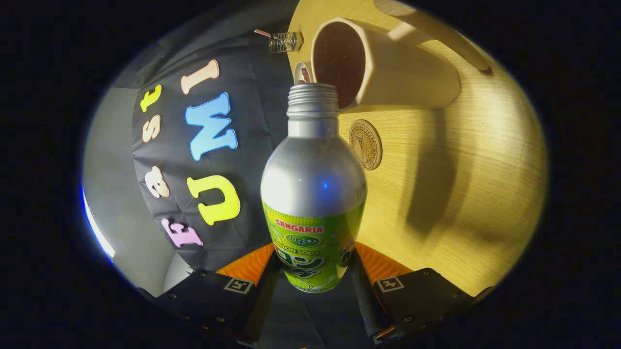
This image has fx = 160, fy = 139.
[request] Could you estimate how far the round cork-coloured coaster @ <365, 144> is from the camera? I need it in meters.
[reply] 0.280 meters.
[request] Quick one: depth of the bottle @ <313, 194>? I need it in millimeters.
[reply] 73 millimeters.
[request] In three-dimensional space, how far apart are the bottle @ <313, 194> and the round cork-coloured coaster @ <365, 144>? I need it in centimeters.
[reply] 24.2 centimeters.
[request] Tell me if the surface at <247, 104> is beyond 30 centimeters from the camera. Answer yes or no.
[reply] Yes.
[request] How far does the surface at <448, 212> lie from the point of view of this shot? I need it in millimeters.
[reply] 146 millimeters.
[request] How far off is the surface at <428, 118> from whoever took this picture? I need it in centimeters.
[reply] 13.6 centimeters.
